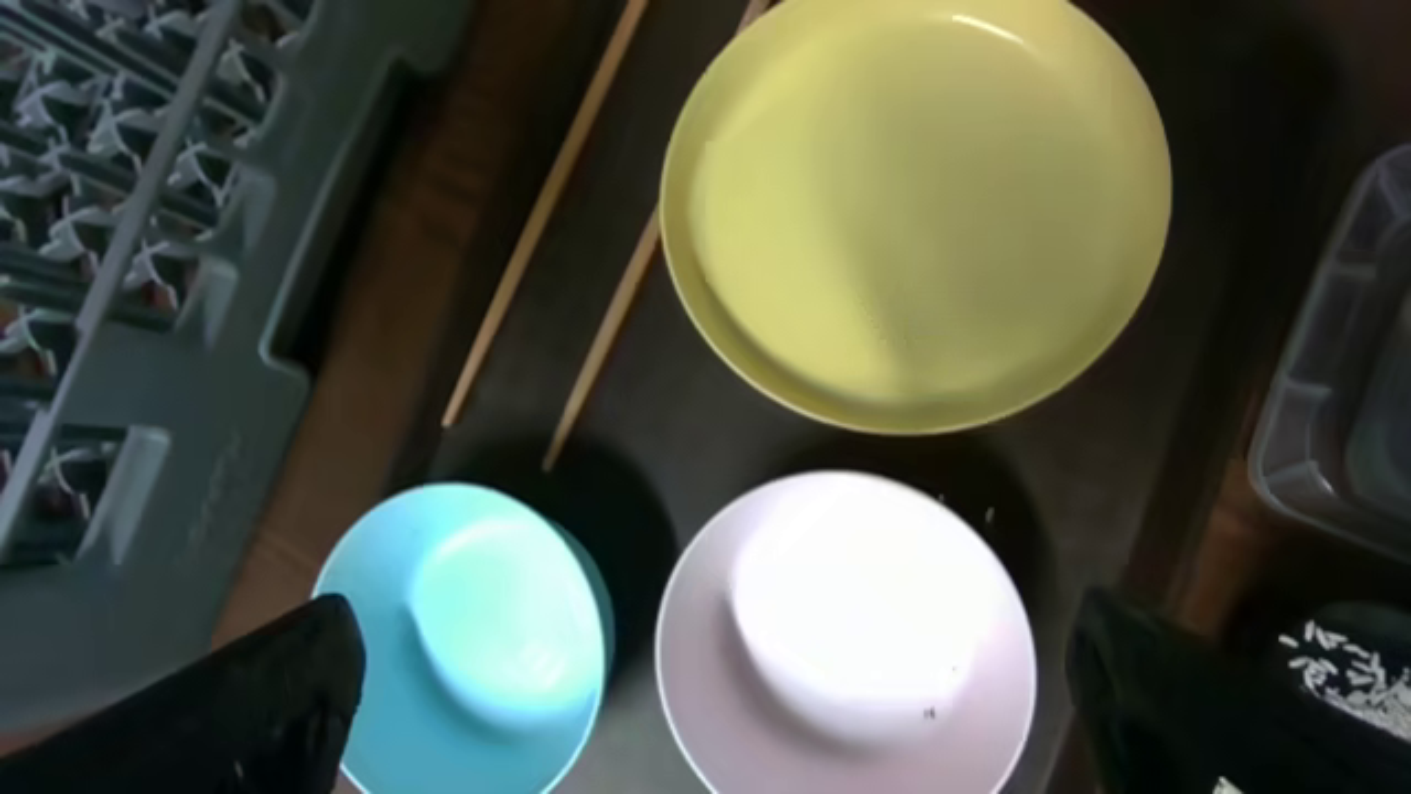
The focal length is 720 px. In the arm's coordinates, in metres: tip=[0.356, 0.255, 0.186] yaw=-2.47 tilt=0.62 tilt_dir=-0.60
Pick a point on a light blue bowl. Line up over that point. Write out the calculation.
Light blue bowl: pixel (472, 587)
Where the gripper would land: (798, 562)
Offset right in the picture ~ -0.136 m
Offset up in the picture ~ -0.014 m
Picture right, in the arm's axes = (cos(yaw), sin(yaw)) = (cos(-2.47), sin(-2.47)) = (-0.783, -0.622)
Picture up, in the arm's axes = (-sin(yaw), cos(yaw)) = (0.622, -0.783)
Move = offset right * picture right + offset up * picture up = -0.136 * (-0.783, -0.622) + (-0.014) * (0.622, -0.783) = (0.098, 0.096) m
Goal = tip + move = (0.356, 0.255) + (0.098, 0.096) = (0.454, 0.351) m
Length of the move = sqrt(0.098**2 + 0.096**2) = 0.137 m
Already lined up (within 0.02 m)? 0.137 >= 0.02, so no
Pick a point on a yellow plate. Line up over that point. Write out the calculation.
Yellow plate: pixel (918, 175)
Where the gripper would land: (798, 562)
Offset right in the picture ~ 0.049 m
Offset up in the picture ~ 0.151 m
Picture right, in the arm's axes = (cos(yaw), sin(yaw)) = (cos(-2.47), sin(-2.47)) = (-0.783, -0.622)
Picture up, in the arm's axes = (-sin(yaw), cos(yaw)) = (0.622, -0.783)
Move = offset right * picture right + offset up * picture up = 0.049 * (-0.783, -0.622) + 0.151 * (0.622, -0.783) = (0.056, -0.149) m
Goal = tip + move = (0.356, 0.255) + (0.056, -0.149) = (0.412, 0.106) m
Length of the move = sqrt(0.056**2 + (-0.149)**2) = 0.159 m
Already lined up (within 0.02 m)? 0.159 >= 0.02, so no
